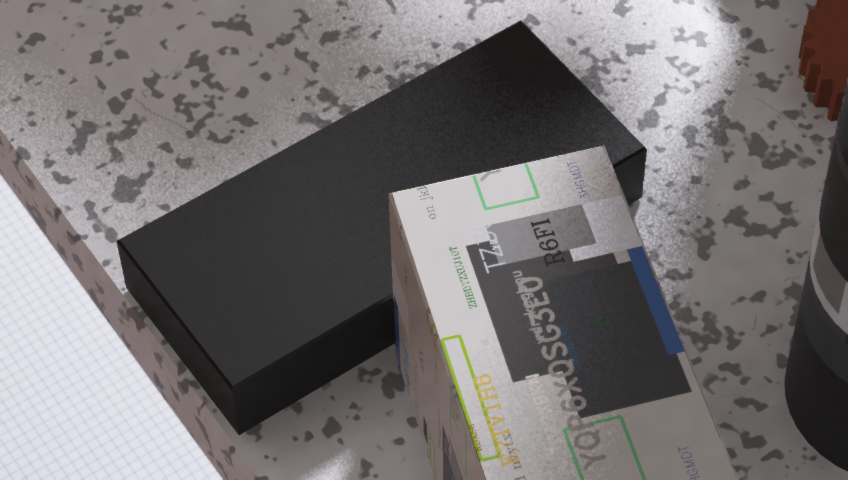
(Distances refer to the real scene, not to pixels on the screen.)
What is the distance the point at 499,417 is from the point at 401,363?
98mm

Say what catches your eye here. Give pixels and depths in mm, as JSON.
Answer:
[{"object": "box", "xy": [317, 221], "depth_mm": 652}]

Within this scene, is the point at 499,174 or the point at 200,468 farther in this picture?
the point at 200,468

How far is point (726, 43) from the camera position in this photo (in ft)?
2.371

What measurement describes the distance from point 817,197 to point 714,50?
0.211 feet

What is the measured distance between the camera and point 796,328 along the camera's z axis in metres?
0.624

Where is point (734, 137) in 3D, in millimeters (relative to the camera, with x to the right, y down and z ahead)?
(95, -32, 700)

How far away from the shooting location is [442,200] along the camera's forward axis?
23.24 inches

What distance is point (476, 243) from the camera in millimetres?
582

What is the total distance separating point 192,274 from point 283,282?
0.026 metres

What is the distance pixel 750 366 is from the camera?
25.63 inches

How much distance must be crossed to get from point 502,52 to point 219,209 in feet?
0.332

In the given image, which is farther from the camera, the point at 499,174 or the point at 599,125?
the point at 599,125

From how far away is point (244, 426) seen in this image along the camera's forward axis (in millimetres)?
637

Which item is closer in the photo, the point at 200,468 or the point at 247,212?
the point at 247,212

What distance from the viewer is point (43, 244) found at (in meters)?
1.768

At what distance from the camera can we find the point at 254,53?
2.372 ft

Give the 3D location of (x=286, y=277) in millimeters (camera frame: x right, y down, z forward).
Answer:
(-39, 11, 641)
